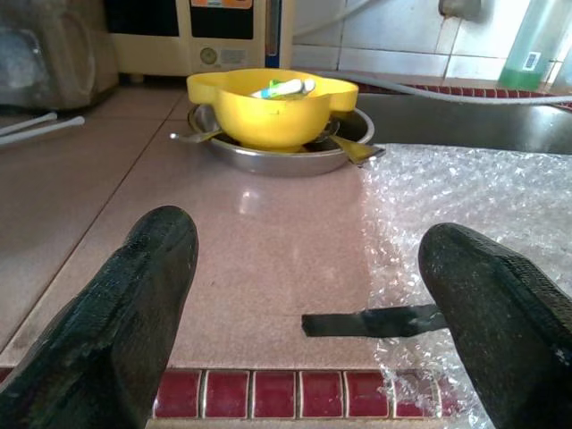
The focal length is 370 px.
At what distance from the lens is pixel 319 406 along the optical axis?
15.1 centimetres

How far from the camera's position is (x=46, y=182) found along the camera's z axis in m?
0.270

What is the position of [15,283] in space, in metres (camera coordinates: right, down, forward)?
(-0.143, 0.037, 0.189)

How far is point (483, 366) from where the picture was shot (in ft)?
0.242

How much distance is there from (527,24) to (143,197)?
2.081ft

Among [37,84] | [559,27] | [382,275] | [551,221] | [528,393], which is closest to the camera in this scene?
[528,393]

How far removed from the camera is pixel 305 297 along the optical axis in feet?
0.632

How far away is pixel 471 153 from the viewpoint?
26.2 cm

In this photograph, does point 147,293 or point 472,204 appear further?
point 472,204

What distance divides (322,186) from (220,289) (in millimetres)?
129

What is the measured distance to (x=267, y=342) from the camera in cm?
16.9

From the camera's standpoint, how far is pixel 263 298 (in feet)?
0.624

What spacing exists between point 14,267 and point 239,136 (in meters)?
0.177

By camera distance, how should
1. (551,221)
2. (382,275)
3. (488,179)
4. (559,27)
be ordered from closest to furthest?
(382,275) < (551,221) < (488,179) < (559,27)

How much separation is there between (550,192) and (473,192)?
54 mm

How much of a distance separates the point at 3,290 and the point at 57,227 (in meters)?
0.053

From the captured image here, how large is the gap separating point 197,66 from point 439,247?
1.405ft

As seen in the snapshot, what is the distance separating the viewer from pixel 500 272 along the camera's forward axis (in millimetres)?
71

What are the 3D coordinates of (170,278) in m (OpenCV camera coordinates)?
(-0.026, 0.014, 0.080)

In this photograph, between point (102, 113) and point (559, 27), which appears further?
point (559, 27)

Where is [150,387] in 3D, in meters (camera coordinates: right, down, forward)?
(-0.027, 0.034, 0.071)

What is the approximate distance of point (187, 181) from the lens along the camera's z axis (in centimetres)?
28.1

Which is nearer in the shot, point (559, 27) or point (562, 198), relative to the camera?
point (562, 198)
